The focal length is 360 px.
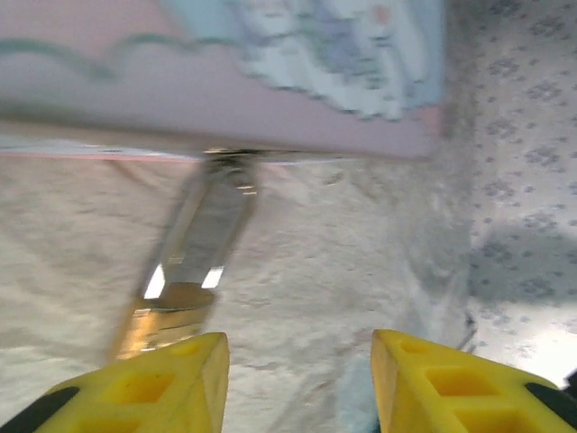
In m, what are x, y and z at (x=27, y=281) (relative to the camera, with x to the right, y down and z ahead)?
(-0.072, 0.018, 0.095)

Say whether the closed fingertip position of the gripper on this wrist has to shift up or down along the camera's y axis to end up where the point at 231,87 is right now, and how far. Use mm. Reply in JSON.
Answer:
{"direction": "up", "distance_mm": 54}

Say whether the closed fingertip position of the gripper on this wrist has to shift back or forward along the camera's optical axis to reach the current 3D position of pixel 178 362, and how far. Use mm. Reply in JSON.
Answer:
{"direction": "back", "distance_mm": 20}

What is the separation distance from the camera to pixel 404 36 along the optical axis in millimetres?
111

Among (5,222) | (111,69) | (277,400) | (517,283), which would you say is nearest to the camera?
(111,69)

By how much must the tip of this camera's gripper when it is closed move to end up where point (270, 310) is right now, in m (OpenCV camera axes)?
(-0.012, 0.012, 0.086)

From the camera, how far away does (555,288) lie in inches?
23.55

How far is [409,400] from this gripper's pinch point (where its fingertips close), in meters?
0.04

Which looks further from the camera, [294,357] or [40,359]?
[294,357]

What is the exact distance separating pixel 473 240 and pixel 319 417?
0.57 metres

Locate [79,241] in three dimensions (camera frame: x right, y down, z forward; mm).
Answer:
(-64, 7, 105)

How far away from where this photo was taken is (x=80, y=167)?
105 millimetres

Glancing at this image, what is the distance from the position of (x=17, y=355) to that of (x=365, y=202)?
0.712 feet

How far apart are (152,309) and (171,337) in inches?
0.59

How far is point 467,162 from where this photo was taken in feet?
1.84

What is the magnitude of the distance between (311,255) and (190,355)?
0.442ft

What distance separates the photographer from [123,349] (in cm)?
10.4

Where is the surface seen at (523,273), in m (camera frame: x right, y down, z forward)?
(0.412, 0.101, 0.626)

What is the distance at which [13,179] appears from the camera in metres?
0.09

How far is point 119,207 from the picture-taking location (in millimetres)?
115

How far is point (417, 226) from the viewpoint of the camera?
1.200 ft

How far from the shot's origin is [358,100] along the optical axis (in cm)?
8.7

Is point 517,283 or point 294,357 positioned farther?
point 517,283

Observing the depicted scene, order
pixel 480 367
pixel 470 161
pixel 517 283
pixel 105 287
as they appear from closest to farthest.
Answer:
pixel 480 367
pixel 105 287
pixel 470 161
pixel 517 283

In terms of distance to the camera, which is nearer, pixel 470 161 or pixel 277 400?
pixel 277 400

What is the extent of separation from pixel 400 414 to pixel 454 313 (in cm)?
51.5

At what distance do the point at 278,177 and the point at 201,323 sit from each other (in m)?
0.09
